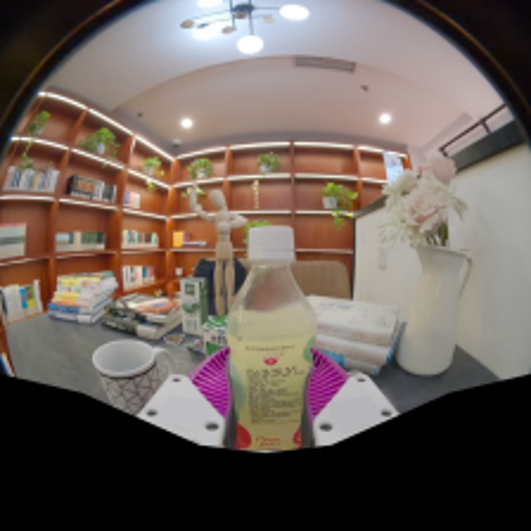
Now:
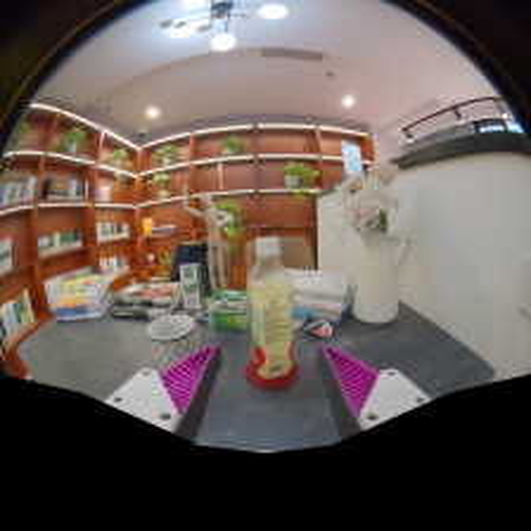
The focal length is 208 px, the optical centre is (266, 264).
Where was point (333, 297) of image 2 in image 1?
[374, 339]
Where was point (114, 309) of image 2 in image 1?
[106, 317]
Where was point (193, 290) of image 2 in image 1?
[193, 311]
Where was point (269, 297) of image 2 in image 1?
[263, 350]
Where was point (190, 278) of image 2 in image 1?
[192, 296]
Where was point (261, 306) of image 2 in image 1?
[246, 367]
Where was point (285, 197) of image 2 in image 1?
[323, 220]
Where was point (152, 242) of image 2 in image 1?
[181, 257]
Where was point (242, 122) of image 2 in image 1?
[280, 138]
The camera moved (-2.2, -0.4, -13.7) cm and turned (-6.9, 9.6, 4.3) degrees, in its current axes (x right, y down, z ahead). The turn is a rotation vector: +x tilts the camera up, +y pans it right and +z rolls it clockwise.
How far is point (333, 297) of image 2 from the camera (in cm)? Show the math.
Same point in image 1: (374, 339)
Lens distortion: too large to triangulate
Depth ≈ 44.0 cm
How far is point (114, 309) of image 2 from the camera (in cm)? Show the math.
Same point in image 1: (106, 317)
Lens distortion: too large to triangulate
Depth ≈ 48.6 cm
